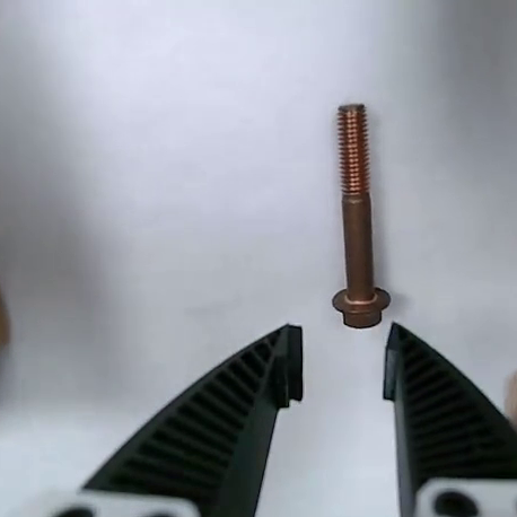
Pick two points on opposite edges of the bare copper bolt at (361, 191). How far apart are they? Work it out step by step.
Physical size ≈ 7.4 cm
Opposite edges: (361, 104), (361, 327)
Apparent size = 327 - 104 = 223 px
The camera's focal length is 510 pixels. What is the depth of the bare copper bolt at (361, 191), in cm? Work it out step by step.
Distance = focal length · physical size / apparent size = 510 · 7.4 / 223 = 16.9 cm
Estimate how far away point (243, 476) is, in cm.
9.4
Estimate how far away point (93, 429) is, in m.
0.22
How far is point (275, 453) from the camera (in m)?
0.23
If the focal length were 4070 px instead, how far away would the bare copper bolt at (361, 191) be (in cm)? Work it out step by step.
Distance = focal length · physical size / apparent size = 4070 · 7.4 / 223 = 135.1 cm
